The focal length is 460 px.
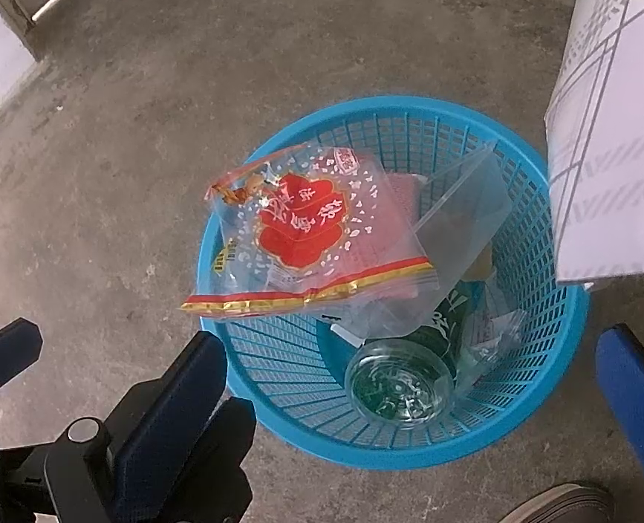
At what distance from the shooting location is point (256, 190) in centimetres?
28.8

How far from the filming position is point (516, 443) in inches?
15.95

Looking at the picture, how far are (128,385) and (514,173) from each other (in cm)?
49.1

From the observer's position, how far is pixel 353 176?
0.918ft

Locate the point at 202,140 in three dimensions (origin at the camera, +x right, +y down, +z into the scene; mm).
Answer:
(-176, -167, 627)

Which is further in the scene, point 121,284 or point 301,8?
point 301,8

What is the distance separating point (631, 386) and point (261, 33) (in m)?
0.750

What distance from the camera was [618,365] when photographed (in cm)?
8.9

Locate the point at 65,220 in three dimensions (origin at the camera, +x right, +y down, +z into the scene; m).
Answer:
(-0.406, -0.051, 0.636)

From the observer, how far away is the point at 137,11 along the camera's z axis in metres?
0.803

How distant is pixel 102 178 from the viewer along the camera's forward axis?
64.6 cm

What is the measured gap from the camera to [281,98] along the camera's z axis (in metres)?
0.625

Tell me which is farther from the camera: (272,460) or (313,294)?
(272,460)

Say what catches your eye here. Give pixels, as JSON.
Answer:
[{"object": "clear green-tinted bottle", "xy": [402, 379]}]

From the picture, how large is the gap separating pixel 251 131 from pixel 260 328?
35.7 centimetres

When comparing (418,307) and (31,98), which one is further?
(31,98)

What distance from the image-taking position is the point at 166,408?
0.090 meters

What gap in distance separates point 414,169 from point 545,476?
1.083ft
